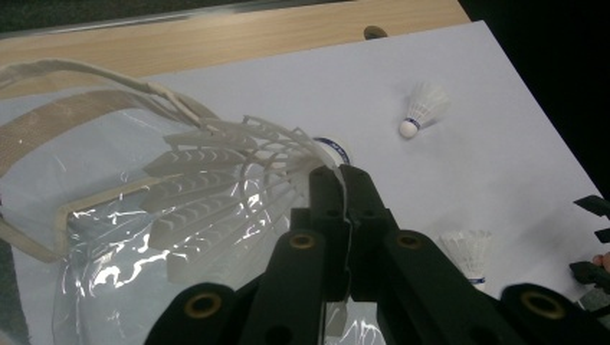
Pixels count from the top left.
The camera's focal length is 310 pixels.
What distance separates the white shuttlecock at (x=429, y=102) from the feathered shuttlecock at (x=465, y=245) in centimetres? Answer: About 20.5 centimetres.
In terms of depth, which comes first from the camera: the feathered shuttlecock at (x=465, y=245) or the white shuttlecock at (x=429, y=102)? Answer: The feathered shuttlecock.
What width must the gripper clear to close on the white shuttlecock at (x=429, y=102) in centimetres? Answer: About 4.3 centimetres.
